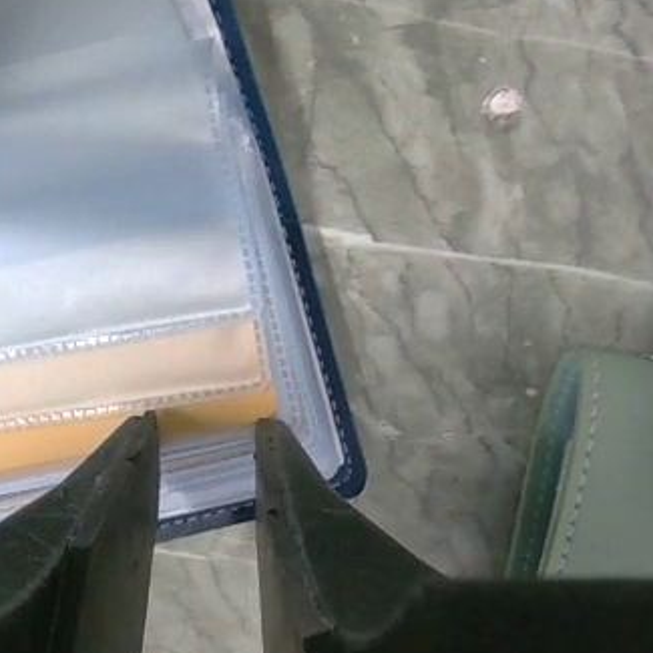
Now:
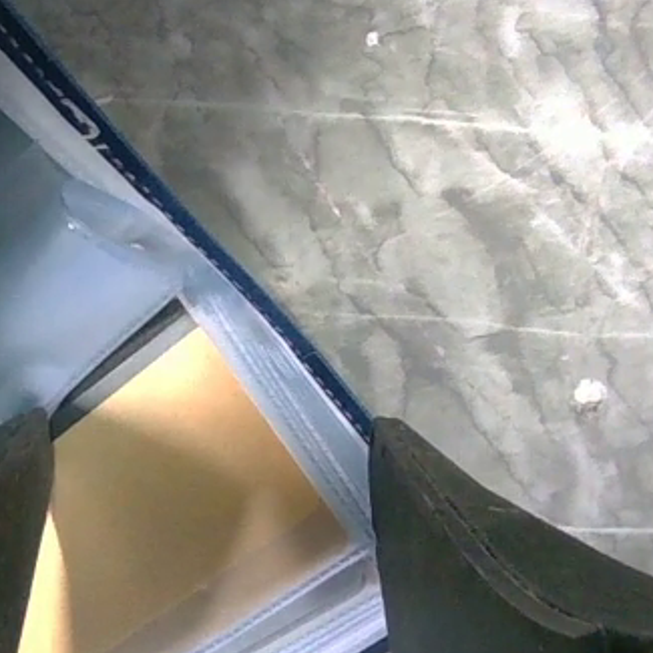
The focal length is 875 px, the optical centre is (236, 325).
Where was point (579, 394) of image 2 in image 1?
[494, 103]
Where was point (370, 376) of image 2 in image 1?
[280, 61]
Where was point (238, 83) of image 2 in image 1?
out of view
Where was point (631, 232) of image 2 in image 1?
out of view
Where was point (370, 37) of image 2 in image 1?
out of view
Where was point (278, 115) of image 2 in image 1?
out of view
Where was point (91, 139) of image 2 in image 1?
out of view
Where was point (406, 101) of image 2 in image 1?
out of view
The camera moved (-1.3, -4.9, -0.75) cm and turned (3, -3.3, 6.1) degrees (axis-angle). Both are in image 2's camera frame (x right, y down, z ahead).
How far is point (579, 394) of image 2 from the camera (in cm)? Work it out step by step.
Same point in image 1: (494, 103)
Lens distortion: small
With the camera's turn undone = (494, 103) rotated by (-3, 3.3, -6.1) degrees = (523, 119)
Disparity in y = 119 - 394 = -275 px
Pixels from centre = 119 - 325 = -206 px
Depth = (focal length * move down - pixels from centre * move ahead) / disparity = (875 * (-4.9) - (-206) * (-0.75)) / (-275) = (-4287.5 - 154.5) / (-275) = -4442 / (-275) = 16.2 cm
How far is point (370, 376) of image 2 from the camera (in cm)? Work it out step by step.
Same point in image 1: (280, 61)
Lens distortion: small
With the camera's turn undone = (280, 61) rotated by (-3, 3.3, -6.1) degrees = (304, 104)
Disparity in y = 104 - 376 = -272 px
Pixels from centre = 104 - 325 = -221 px
Depth = (focal length * move down - pixels from centre * move ahead) / disparity = (875 * (-4.9) - (-221) * (-0.75)) / (-272) = (-4287.5 - 165.75) / (-272) = -4453.25 / (-272) = 16.4 cm
